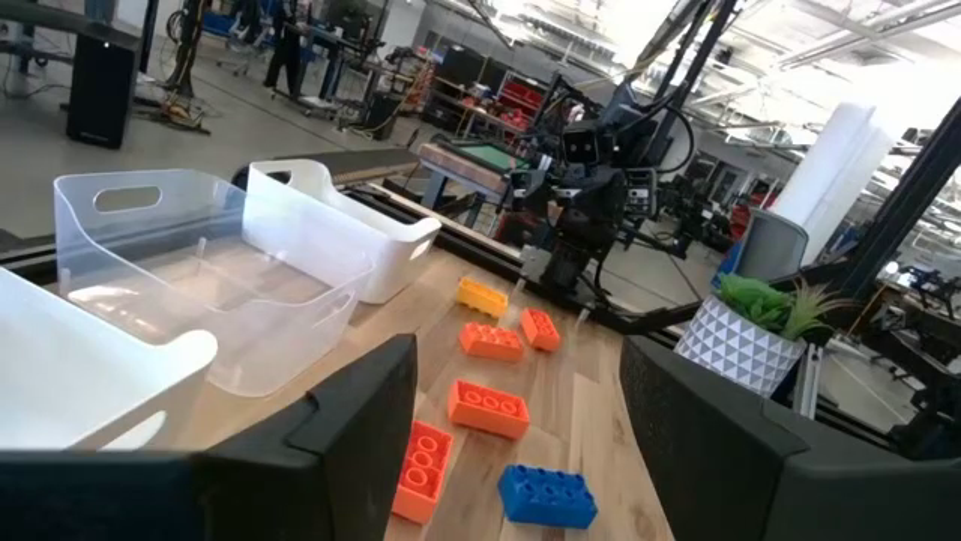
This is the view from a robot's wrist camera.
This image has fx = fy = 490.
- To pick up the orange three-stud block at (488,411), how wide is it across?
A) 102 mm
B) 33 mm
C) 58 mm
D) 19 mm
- B
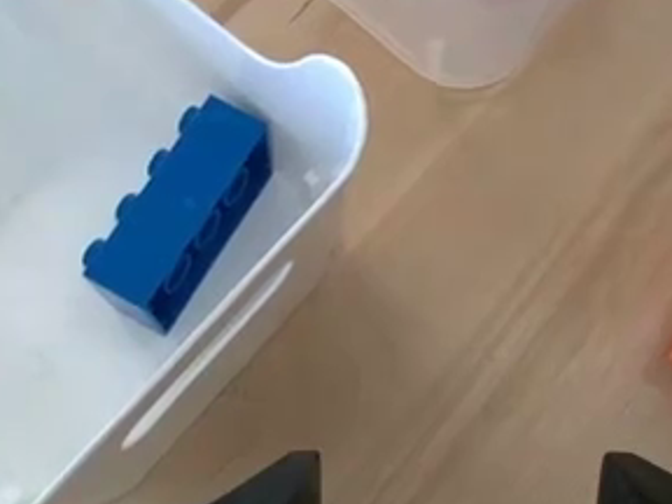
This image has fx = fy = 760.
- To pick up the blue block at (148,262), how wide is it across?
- 29 mm
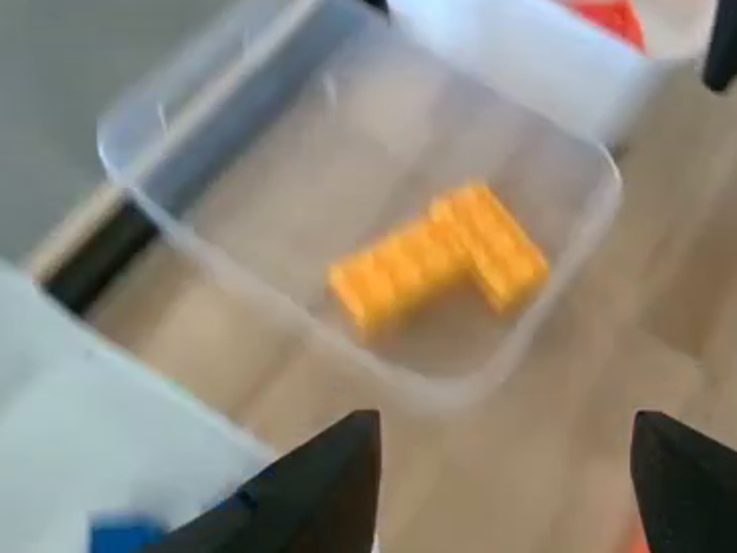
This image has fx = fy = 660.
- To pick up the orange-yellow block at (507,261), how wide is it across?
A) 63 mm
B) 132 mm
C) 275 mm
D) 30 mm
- D
